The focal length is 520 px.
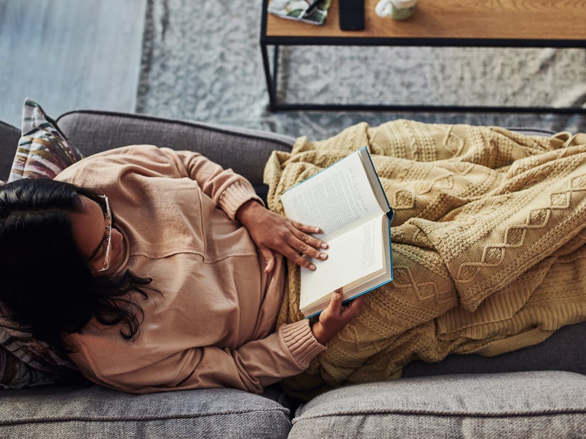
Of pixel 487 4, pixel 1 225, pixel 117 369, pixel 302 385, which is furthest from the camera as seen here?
pixel 487 4

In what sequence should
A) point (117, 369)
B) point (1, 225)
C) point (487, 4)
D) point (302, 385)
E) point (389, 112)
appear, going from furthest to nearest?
point (389, 112)
point (487, 4)
point (302, 385)
point (117, 369)
point (1, 225)

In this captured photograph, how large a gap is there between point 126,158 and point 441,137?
813mm

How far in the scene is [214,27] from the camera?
2185 millimetres

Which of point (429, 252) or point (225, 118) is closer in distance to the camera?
point (429, 252)

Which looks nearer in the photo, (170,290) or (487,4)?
(170,290)

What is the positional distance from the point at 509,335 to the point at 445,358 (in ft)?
0.54

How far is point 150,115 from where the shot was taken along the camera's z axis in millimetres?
1494

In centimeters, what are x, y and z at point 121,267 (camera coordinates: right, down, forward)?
(-37, 10, 112)

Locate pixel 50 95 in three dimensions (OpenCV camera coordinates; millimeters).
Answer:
(-989, -508, 2147)

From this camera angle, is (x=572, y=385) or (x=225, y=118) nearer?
(x=572, y=385)

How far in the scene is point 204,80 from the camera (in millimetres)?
2104

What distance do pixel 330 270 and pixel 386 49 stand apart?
1.31m

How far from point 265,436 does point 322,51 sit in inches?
62.9

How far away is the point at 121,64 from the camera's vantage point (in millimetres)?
2178

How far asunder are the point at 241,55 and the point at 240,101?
22 cm

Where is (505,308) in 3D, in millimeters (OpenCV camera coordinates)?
(496, 208, 1207)

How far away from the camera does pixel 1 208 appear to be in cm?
91

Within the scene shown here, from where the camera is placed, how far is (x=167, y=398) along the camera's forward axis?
1.06m

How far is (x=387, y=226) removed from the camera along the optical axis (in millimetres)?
1104

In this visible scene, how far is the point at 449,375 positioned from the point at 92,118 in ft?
3.85

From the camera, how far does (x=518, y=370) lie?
1264 mm

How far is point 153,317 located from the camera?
1099mm
